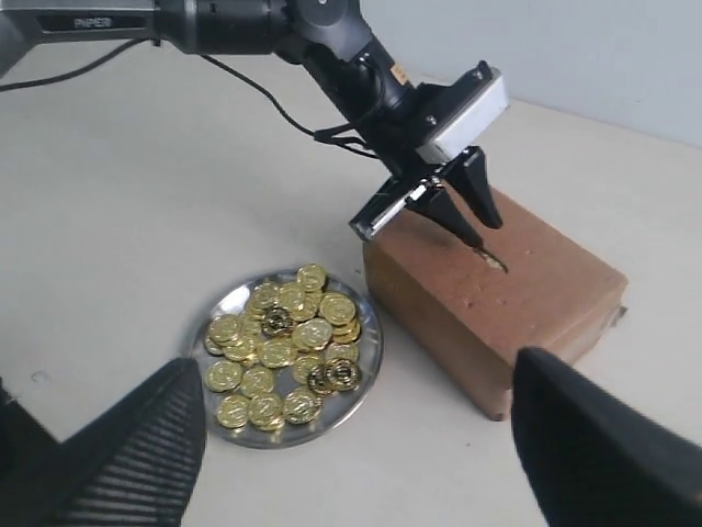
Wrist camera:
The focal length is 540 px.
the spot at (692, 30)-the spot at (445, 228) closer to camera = spot at (445, 228)
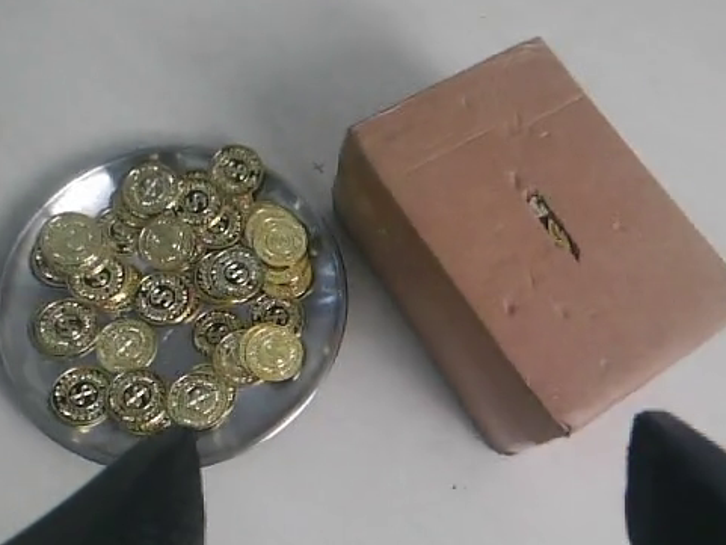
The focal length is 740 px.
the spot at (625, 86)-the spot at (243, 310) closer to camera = spot at (243, 310)
